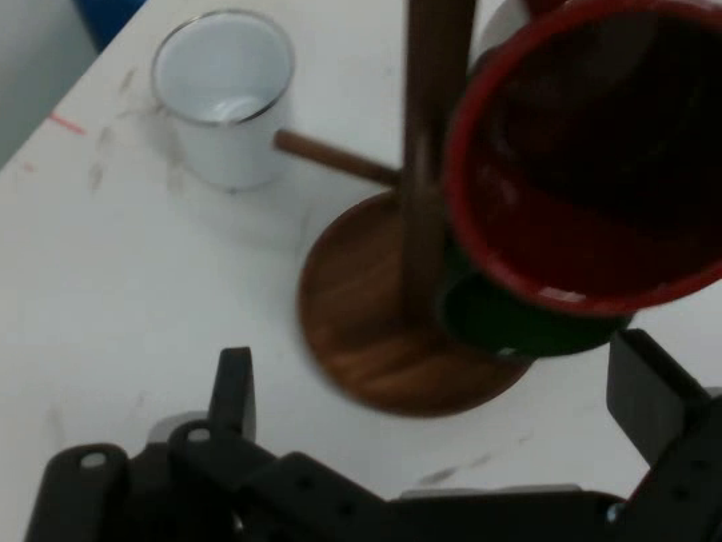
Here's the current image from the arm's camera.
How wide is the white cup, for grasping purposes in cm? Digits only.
7.7
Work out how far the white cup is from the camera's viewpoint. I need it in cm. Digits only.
52.3
